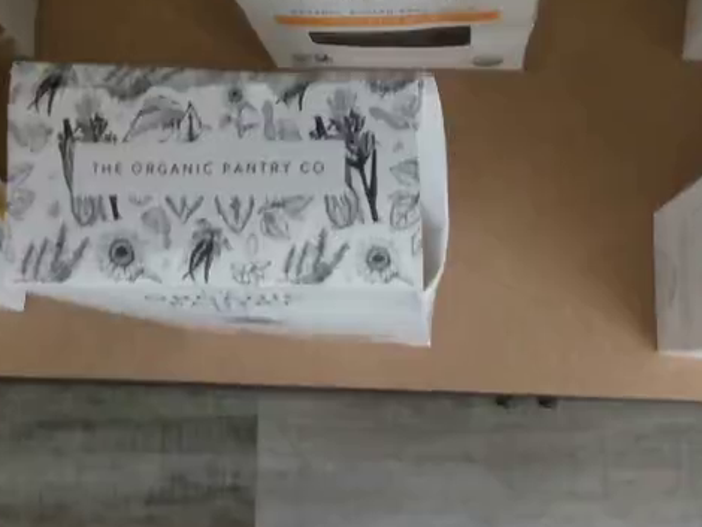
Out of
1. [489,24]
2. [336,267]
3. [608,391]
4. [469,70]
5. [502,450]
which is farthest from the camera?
[502,450]

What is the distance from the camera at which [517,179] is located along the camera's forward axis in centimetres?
42.6

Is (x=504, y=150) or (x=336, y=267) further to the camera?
(x=504, y=150)

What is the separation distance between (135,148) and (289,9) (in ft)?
0.48

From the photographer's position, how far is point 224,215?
0.24m

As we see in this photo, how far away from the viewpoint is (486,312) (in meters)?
0.42

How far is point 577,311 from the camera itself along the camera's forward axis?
0.41 meters

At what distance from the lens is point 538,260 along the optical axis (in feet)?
1.38

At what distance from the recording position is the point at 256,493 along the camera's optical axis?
1.599 feet

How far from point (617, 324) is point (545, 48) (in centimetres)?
13.5

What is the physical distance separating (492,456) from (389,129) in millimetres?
286

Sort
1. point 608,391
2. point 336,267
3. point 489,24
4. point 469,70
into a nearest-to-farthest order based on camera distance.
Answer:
point 336,267
point 489,24
point 608,391
point 469,70

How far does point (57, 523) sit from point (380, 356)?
217 millimetres

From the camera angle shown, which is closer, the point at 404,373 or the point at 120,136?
the point at 120,136

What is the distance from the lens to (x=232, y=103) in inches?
9.62

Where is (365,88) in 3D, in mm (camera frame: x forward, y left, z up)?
(238, -4, 46)

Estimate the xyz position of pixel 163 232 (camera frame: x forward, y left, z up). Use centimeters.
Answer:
(24.6, 5.1, 0.9)

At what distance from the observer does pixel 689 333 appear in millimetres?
354

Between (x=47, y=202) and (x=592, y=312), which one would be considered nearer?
(x=47, y=202)

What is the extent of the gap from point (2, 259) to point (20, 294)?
0.089ft

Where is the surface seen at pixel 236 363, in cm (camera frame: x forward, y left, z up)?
(42.6, 5.4, -4.8)

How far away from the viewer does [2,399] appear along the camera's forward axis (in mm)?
512

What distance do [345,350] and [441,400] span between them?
0.296 feet
